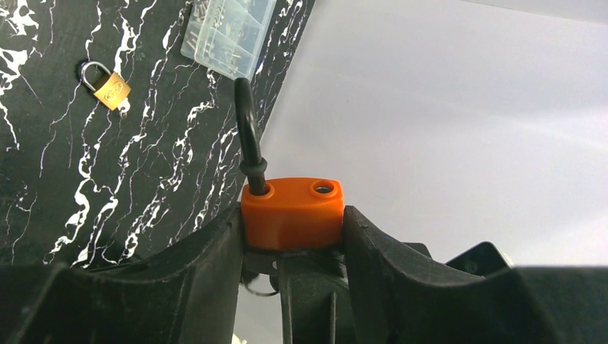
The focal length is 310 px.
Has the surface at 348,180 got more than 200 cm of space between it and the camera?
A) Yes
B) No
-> B)
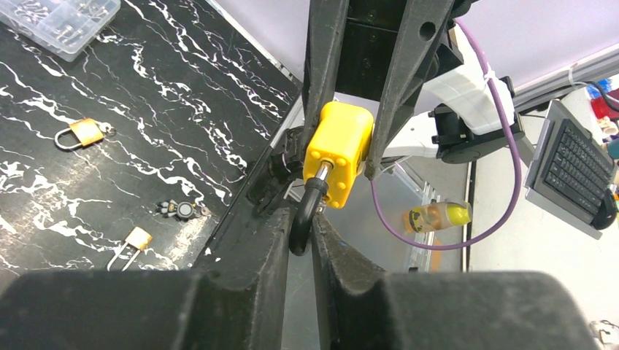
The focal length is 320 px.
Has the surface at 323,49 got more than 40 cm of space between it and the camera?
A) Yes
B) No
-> B)
